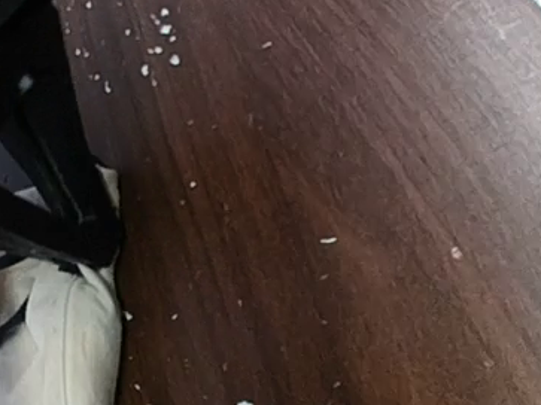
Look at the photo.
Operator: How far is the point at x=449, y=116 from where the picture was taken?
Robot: I'd say 4.9 in.
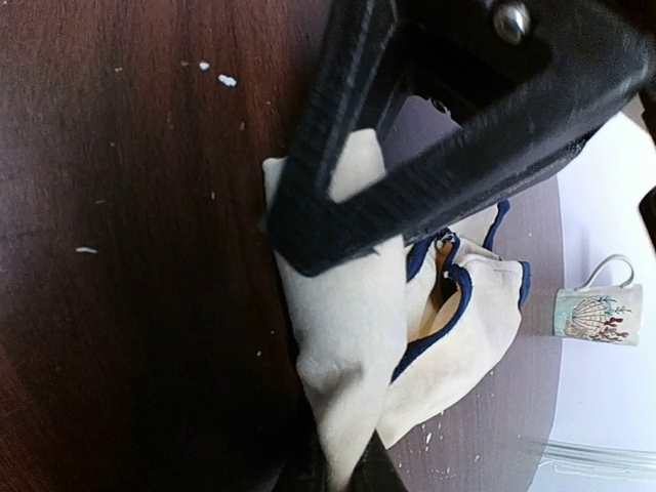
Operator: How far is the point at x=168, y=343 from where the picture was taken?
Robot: I'd say 2.6 in.
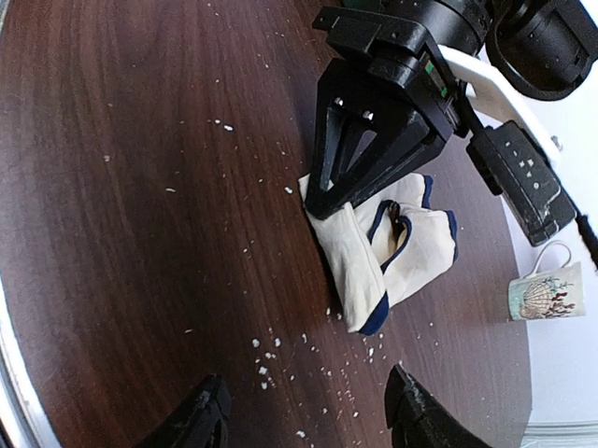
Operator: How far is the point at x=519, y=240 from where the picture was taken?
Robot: I'd say 21.3 in.
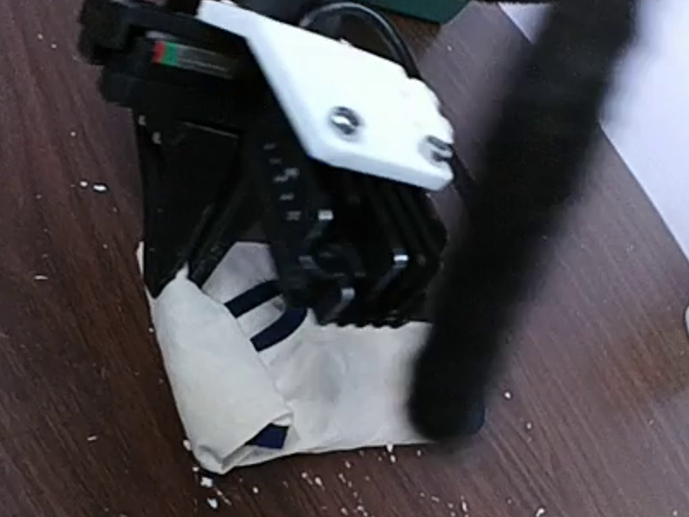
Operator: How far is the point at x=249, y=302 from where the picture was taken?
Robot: I'd say 9.2 in.
